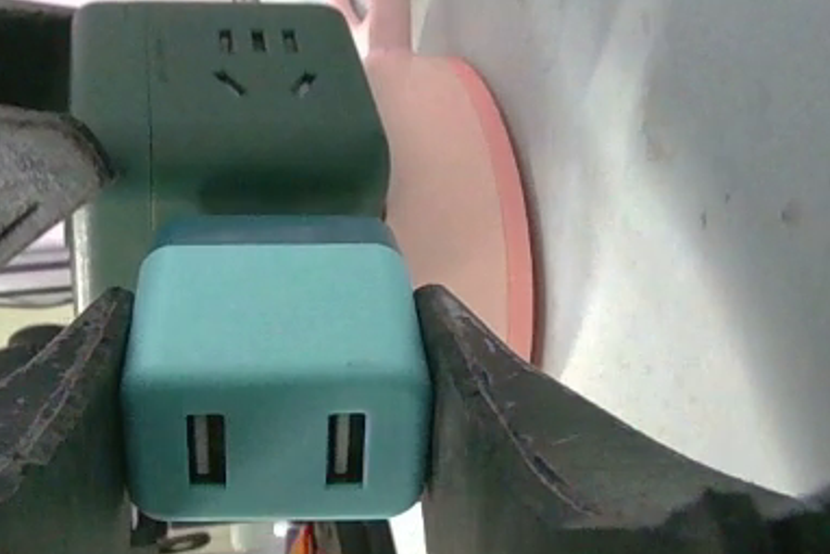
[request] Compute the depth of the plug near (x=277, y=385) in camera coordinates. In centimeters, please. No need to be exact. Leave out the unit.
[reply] 12
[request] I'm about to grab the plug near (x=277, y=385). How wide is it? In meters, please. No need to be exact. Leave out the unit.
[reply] 0.04
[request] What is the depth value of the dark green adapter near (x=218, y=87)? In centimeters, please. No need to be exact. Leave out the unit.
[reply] 18
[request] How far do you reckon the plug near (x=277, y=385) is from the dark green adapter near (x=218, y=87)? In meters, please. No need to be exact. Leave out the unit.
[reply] 0.08
